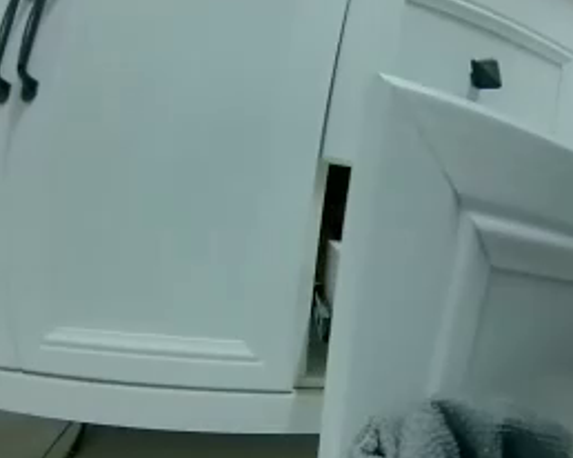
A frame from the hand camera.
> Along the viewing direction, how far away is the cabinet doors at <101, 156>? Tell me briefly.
308 mm.
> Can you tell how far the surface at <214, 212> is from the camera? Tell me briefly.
Maybe 310 mm.
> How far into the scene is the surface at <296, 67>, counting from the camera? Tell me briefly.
The surface at <296, 67> sits about 299 mm away.
